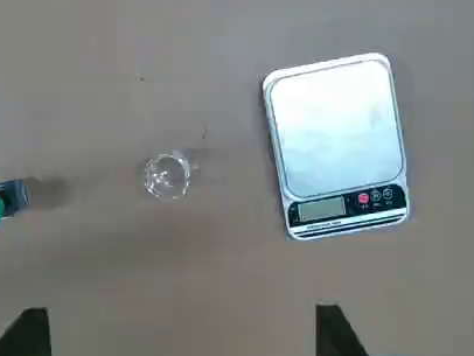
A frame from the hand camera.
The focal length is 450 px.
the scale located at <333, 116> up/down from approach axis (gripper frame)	5.2 centimeters up
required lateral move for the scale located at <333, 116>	right
